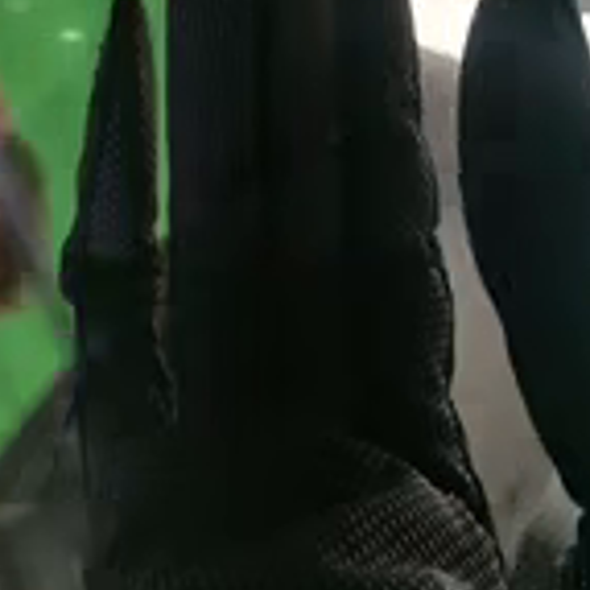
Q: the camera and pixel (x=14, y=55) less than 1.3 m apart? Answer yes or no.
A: Yes
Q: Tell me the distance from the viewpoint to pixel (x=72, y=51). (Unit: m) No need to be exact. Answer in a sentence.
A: The depth of pixel (x=72, y=51) is 0.92 m.
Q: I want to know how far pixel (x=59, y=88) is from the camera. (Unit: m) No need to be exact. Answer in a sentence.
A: The range from the camera to pixel (x=59, y=88) is 0.92 m.
